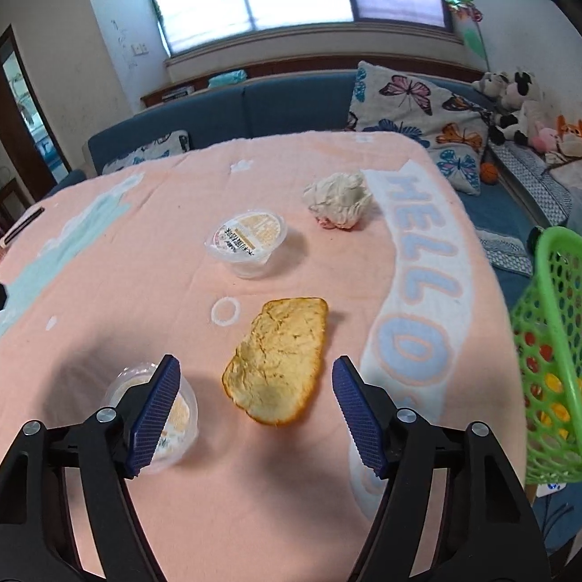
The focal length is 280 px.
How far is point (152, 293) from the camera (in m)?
0.25
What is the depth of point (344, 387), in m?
0.10
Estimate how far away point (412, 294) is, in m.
0.19
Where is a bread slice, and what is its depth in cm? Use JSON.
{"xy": [277, 360], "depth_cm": 16.9}
